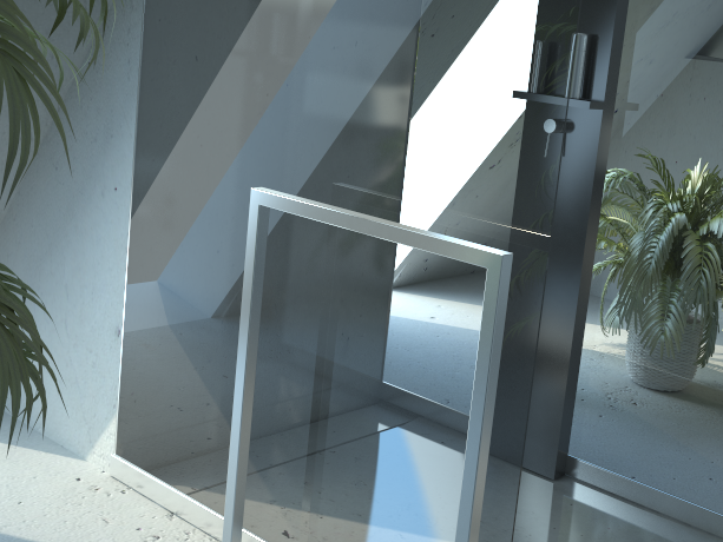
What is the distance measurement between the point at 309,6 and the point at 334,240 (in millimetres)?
483

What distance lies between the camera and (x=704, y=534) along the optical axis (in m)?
2.71

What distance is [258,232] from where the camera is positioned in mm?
2114

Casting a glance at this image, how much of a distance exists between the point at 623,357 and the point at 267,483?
1.06m

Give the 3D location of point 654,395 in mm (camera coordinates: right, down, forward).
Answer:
(788, 336, 2792)

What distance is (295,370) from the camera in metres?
2.26

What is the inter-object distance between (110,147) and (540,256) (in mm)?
1307

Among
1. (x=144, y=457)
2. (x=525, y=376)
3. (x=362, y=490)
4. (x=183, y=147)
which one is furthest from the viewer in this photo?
(x=144, y=457)

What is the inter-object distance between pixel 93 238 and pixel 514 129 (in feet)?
4.43

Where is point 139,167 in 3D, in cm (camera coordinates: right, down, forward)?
(-54, -25, 258)

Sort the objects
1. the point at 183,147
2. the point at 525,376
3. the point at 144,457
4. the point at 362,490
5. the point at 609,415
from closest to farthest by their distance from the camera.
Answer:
the point at 525,376, the point at 362,490, the point at 183,147, the point at 144,457, the point at 609,415

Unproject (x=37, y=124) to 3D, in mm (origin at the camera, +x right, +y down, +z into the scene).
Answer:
(-283, -129, 938)

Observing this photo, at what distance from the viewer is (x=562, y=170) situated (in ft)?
9.34

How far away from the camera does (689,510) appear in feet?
9.02

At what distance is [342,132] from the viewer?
210cm

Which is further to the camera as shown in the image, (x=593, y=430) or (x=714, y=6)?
(x=593, y=430)

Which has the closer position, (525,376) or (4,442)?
(525,376)

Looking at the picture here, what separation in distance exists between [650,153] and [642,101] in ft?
0.46

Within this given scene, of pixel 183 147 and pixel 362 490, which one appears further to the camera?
pixel 183 147

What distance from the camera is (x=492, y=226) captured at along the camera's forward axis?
73.3 inches

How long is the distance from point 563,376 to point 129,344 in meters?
1.17

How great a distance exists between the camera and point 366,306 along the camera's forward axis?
2101 millimetres

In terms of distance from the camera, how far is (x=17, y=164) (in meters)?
2.90
